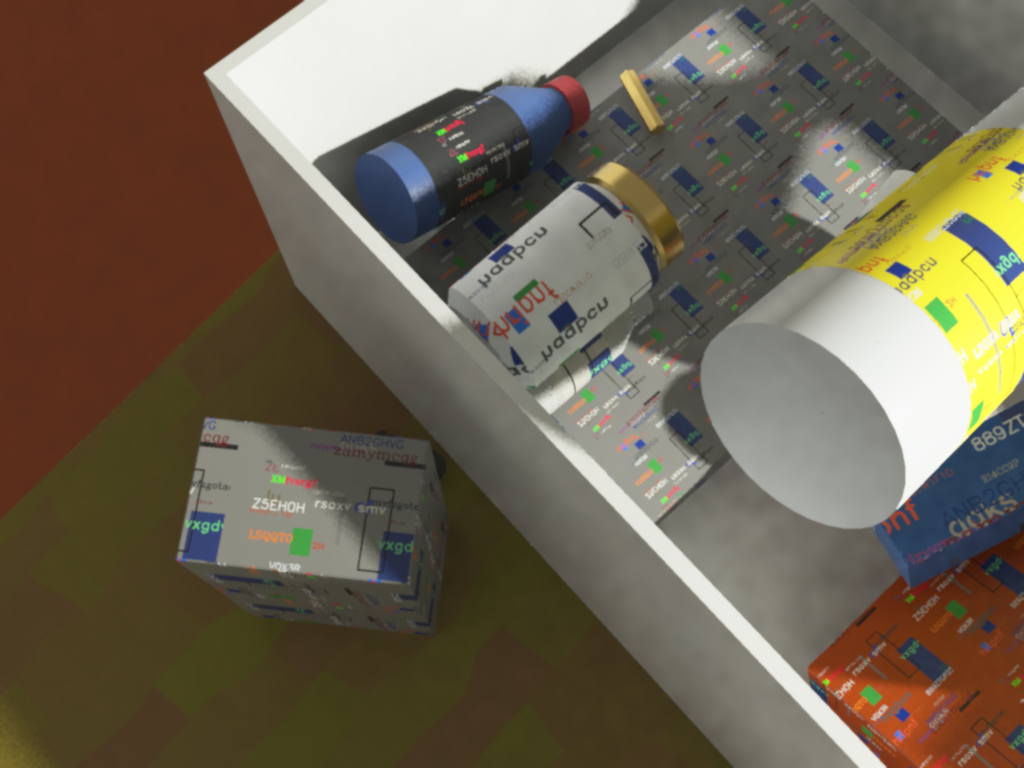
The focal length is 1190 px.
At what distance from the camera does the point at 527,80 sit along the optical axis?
0.71m

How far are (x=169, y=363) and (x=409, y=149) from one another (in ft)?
0.69

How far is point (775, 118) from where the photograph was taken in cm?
68.0

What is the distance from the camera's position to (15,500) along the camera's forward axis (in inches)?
62.47

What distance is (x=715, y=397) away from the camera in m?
0.45

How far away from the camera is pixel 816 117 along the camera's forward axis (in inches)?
26.79

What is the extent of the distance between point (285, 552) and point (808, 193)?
1.168ft

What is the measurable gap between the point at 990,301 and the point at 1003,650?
0.22 meters

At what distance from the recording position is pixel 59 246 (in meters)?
1.71

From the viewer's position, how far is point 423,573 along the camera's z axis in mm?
548

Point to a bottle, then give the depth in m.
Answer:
(466,156), 0.601 m

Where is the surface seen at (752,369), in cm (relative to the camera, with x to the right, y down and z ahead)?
(8.6, -0.5, 42.7)

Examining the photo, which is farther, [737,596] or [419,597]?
[737,596]

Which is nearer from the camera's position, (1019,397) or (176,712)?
(176,712)

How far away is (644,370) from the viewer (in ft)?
2.07

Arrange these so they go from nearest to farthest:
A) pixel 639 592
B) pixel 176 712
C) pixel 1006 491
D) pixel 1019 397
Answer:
pixel 639 592, pixel 1006 491, pixel 176 712, pixel 1019 397

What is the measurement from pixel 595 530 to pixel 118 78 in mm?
1544

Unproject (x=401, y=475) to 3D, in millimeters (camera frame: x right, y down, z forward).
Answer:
(-47, 39, 509)
